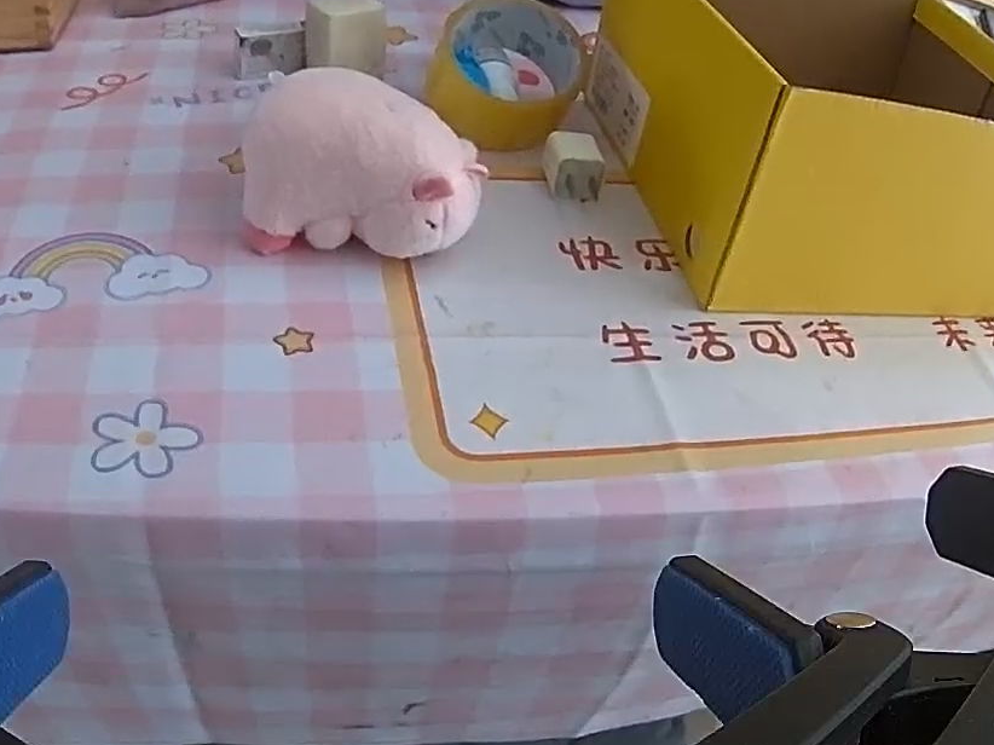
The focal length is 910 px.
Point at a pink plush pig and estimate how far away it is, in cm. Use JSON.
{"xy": [357, 168], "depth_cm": 37.5}
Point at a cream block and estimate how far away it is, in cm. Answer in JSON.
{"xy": [347, 35], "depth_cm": 51.3}
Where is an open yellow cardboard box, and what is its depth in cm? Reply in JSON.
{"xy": [847, 168], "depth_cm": 34.6}
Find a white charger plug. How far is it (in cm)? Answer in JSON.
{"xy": [574, 168], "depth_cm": 45.2}
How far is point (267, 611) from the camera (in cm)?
33.3
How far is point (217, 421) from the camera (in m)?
0.332
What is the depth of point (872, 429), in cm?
35.2
